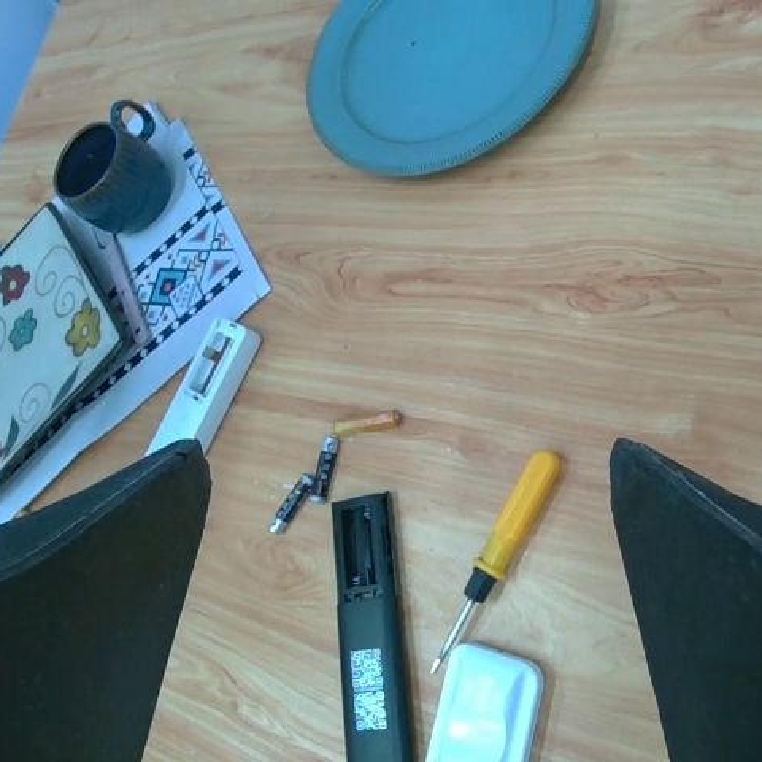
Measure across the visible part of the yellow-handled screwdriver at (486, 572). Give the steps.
Real span ≈ 13.2 cm
Edges: (434, 672), (550, 453)
Span in pixels = √((550 − 434)² + (672 − 453)²) = 248 px
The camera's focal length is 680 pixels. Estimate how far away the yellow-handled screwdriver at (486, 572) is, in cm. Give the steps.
Depth = focal length × real span / span in pixels = 680 × 13.2 / 248 = 36.2 cm
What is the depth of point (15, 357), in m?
0.603
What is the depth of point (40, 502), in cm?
55.1
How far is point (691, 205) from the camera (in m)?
0.386
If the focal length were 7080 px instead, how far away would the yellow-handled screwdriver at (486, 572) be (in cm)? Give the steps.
Depth = focal length × real span / span in pixels = 7080 × 13.2 / 248 = 376.8 cm
